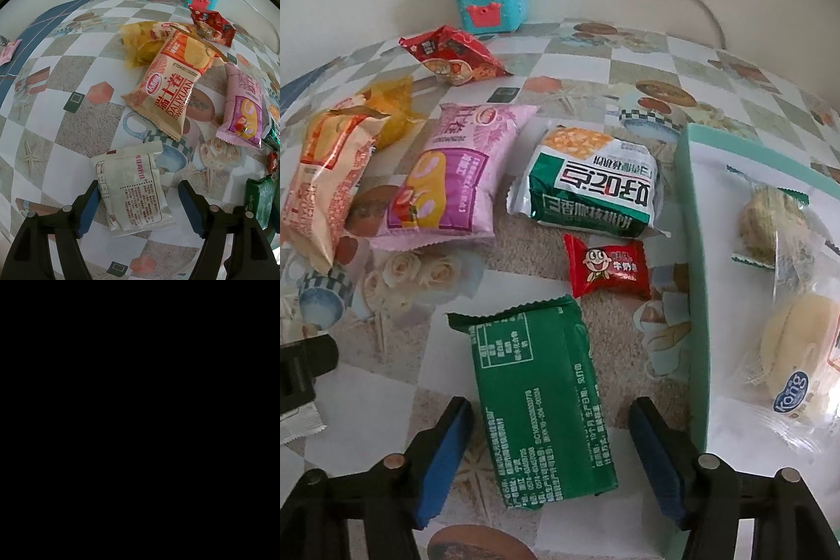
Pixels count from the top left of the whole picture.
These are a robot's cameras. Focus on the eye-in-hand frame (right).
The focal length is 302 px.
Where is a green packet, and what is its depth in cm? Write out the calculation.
Location: (539, 408)
Endpoints: (482, 414), (597, 387)
Size in pixels = sqrt((597 - 482)^2 + (414 - 387)^2) = 118 px
Real size: about 3.9 cm
Distance from the camera = focal length * real size / size in pixels = 302 * 3.9 / 118 = 10.0 cm
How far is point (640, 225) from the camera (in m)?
0.122
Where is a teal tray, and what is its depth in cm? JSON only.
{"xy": [697, 291], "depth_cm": 11.7}
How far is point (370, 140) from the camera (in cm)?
12.9
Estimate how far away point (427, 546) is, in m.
0.103
